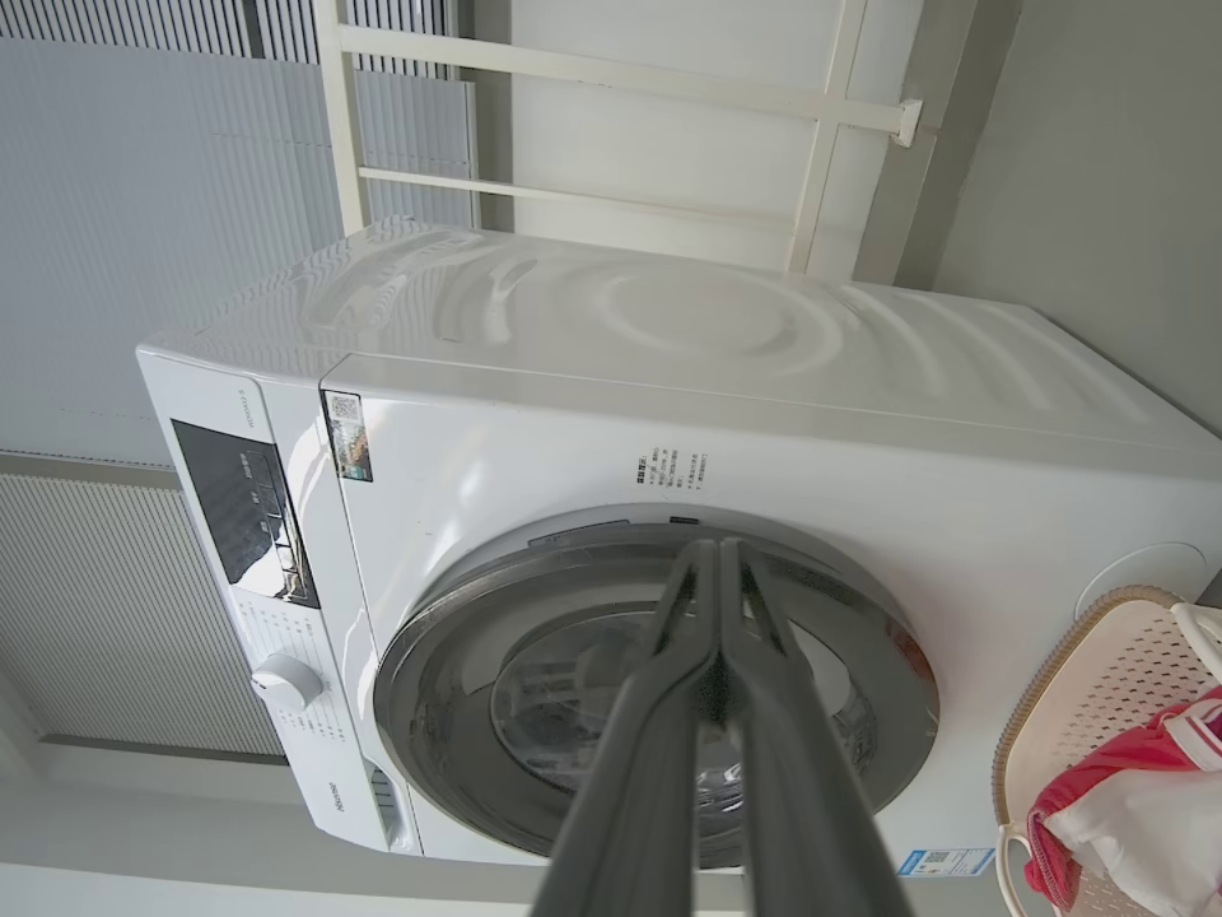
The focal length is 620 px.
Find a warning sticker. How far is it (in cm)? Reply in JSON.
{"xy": [668, 466], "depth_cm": 42.9}
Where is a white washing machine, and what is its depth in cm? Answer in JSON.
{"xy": [481, 409], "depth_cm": 40.9}
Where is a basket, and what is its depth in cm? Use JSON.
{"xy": [1143, 651], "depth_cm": 47.0}
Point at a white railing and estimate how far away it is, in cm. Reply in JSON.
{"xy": [346, 40], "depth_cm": 89.4}
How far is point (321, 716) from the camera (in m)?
0.581
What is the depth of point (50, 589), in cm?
158.2
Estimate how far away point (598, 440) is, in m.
0.419
